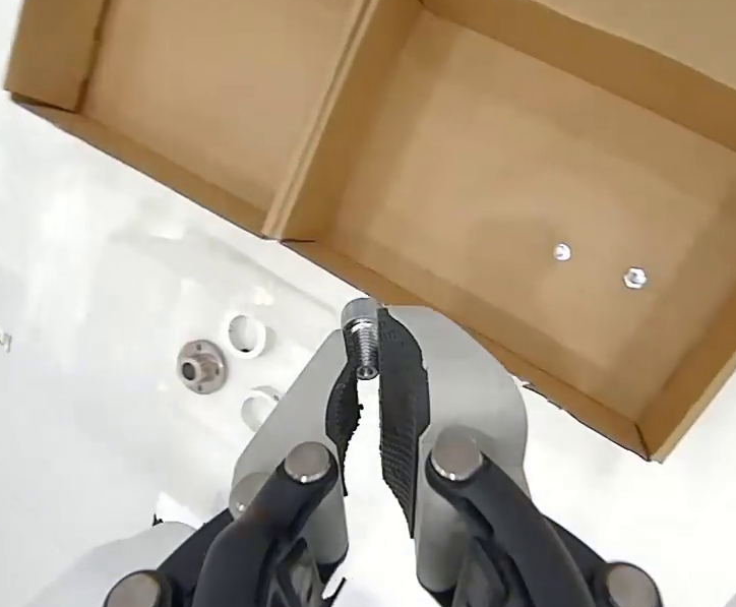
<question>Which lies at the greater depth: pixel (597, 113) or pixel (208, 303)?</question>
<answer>pixel (208, 303)</answer>
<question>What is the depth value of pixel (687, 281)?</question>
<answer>33.4 cm</answer>
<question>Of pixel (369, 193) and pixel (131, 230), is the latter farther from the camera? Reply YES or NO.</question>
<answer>YES</answer>
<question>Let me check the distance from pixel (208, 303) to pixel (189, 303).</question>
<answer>2.4 cm</answer>
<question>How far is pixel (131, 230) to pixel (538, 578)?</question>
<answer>54.9 cm</answer>
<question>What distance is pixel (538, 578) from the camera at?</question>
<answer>6.5 cm</answer>
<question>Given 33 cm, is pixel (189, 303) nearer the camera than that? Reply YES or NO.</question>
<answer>NO</answer>
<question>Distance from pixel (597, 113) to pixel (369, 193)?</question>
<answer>18.9 cm</answer>
